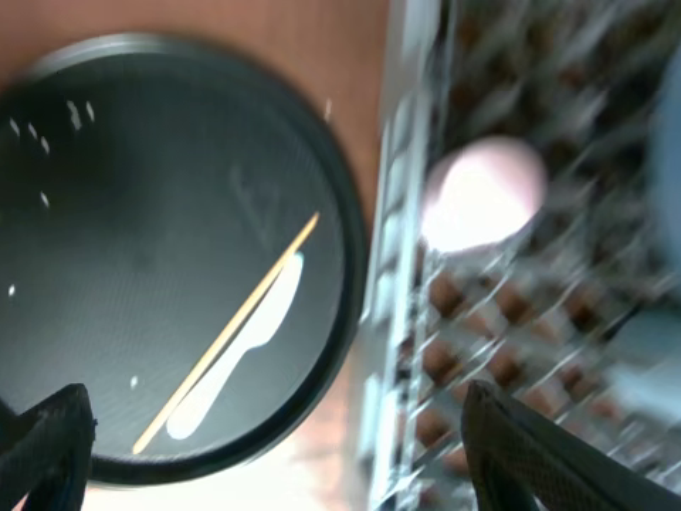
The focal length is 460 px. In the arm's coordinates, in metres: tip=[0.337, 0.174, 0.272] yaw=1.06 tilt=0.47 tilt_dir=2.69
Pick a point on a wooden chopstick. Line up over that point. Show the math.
Wooden chopstick: at (270, 277)
Where the gripper would land: (290, 309)
Error right in the picture ≈ -0.016 m
Error up in the picture ≈ 0.027 m
Picture right, in the arm's axes = (cos(yaw), sin(yaw)) = (cos(1.06), sin(1.06)) = (0.489, 0.872)
Picture up, in the arm's axes = (-sin(yaw), cos(yaw)) = (-0.872, 0.489)
Move = error right × picture right + error up × picture up = -0.016 × (0.489, 0.872) + 0.027 × (-0.872, 0.489) = (-0.031, -0.001) m
Goal = tip + move = (0.337, 0.174) + (-0.031, -0.001) = (0.306, 0.173) m
Length of the move = √((-0.031)² + (-0.001)²) = 0.031 m
Lined up to begin with (within 0.02 m)? 0.031 ≥ 0.02, so no
